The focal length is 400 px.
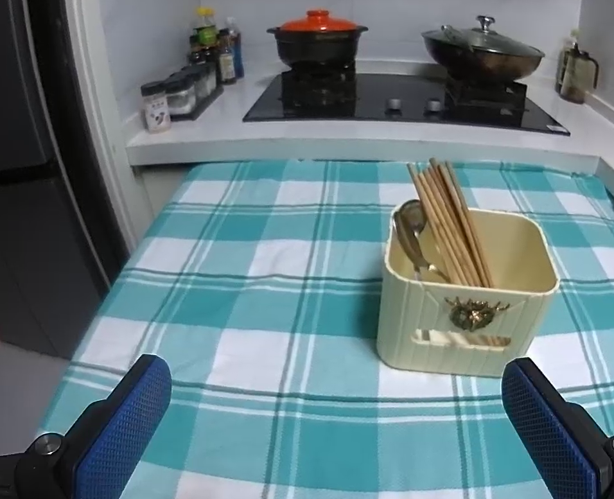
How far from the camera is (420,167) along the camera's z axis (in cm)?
73.1

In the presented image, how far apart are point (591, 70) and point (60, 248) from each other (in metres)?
1.621

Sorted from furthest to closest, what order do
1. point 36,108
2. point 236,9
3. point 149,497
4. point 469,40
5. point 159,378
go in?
point 236,9 → point 469,40 → point 36,108 → point 149,497 → point 159,378

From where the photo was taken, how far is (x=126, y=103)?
770 mm

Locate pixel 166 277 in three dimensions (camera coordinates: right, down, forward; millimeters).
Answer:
(-197, 39, 529)

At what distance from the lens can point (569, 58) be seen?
94.7 cm

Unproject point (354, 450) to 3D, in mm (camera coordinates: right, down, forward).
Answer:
(41, 183, 326)

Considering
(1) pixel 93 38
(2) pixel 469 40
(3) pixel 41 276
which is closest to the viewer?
(1) pixel 93 38

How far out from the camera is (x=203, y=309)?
478 mm

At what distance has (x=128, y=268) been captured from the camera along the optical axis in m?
0.552

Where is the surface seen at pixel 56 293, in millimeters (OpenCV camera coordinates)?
(-772, 135, 1038)

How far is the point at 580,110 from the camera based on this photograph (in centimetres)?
91.8

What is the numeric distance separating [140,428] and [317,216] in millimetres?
542

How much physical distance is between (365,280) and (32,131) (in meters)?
0.800

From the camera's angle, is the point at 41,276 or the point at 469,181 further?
the point at 41,276

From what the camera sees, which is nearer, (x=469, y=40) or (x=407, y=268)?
(x=407, y=268)

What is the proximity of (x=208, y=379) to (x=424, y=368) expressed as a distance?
226 millimetres

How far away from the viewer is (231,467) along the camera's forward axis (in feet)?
1.040

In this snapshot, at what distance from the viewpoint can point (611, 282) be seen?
1.486ft

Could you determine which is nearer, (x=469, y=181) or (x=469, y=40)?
(x=469, y=181)

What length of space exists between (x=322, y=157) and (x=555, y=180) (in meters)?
0.480

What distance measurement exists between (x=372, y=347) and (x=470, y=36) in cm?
81.2

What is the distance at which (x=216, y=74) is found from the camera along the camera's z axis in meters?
1.053
